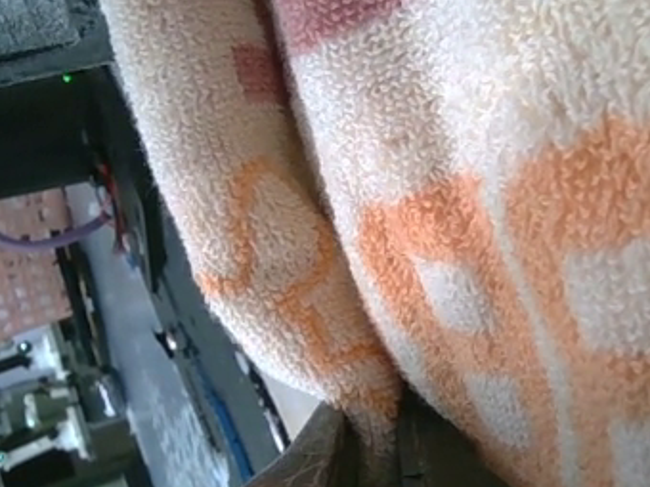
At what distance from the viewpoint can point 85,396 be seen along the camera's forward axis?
10.036 feet

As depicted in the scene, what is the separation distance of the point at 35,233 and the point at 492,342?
22.66 inches

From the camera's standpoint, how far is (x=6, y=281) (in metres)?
0.921

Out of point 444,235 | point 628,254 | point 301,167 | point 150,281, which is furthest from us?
point 150,281

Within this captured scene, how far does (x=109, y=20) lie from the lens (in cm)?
12.4

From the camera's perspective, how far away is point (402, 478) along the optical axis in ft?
0.390

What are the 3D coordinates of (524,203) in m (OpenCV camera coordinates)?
(0.020, -0.004, 0.083)

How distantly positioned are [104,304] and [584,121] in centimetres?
75.7

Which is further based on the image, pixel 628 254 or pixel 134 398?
pixel 134 398

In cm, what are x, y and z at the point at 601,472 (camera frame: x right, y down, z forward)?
(2.9, 2.4, 8.3)

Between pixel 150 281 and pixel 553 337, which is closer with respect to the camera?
pixel 553 337

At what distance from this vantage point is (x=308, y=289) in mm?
124

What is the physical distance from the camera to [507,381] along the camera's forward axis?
97mm

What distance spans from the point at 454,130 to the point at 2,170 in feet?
1.214

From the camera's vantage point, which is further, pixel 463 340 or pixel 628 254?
pixel 463 340

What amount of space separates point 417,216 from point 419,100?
0.050 feet

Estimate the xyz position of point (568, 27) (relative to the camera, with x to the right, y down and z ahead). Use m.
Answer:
(0.021, -0.019, 0.070)

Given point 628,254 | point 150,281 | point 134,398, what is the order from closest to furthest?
point 628,254 → point 150,281 → point 134,398

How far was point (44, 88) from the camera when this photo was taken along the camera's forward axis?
43.3 centimetres

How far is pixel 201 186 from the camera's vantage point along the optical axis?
123mm

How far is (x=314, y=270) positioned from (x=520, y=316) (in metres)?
0.042

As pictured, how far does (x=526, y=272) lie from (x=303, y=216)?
0.148 ft

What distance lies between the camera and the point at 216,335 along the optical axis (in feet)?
1.103
